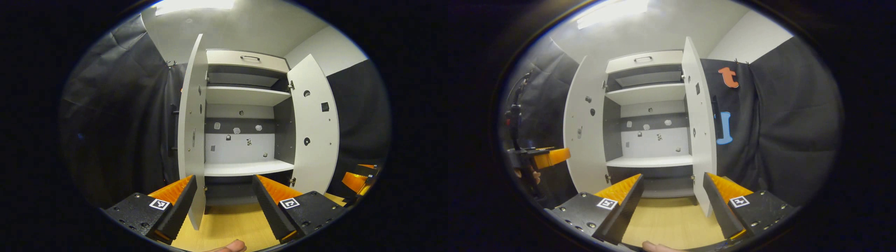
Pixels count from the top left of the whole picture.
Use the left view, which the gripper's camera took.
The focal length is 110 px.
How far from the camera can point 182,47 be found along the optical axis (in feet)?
4.028

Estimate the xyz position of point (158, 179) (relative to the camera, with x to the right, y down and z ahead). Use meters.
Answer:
(-0.546, 0.489, 0.726)

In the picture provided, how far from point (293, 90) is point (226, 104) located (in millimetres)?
453

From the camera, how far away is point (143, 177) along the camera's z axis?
21.49 inches

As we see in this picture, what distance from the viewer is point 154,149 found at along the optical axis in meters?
0.739

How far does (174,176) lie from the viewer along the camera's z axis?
832mm

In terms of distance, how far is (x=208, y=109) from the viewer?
74.3 centimetres

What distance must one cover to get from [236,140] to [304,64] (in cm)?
67.3

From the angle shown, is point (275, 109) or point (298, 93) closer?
point (298, 93)

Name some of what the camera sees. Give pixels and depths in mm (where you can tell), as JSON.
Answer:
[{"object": "pale wooden floor", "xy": [227, 224]}, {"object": "drawer", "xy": [245, 59], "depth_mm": 499}, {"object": "shoe cabinet", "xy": [245, 140], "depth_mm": 759}]

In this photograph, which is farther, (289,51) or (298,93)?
(289,51)

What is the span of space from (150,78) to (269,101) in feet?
2.857

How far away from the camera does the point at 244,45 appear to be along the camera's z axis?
55.59 inches

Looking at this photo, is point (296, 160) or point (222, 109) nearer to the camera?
point (296, 160)

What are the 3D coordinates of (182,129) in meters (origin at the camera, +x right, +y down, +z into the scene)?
(-0.083, 0.003, 0.213)

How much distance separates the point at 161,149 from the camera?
836mm

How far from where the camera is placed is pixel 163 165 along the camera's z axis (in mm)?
826

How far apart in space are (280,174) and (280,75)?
716 mm
